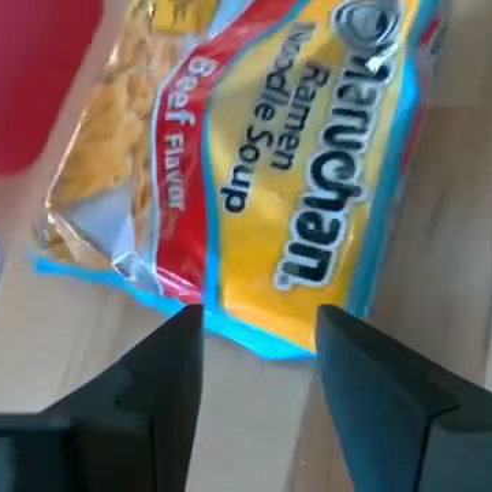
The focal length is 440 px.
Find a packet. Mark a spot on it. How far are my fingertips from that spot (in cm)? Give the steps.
Where the fingertips would meet: at (266, 327), depth ≈ 11.0 cm
Packet: at (224, 192), depth ≈ 12.4 cm
Ahead = object depth − fingertip depth = 12.4 − 11.0 = 1.4 cm
Right of the fingertips ≈ -1.0 cm
Down from the fingertips ≈ -3.5 cm
Straight-line distance = √(ahead² + right² + down²) = √(1.4² + (-1.0)² + (-3.5)²) = 3.9 cm
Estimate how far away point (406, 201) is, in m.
0.14
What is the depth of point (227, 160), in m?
0.13
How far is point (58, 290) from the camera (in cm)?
17.4
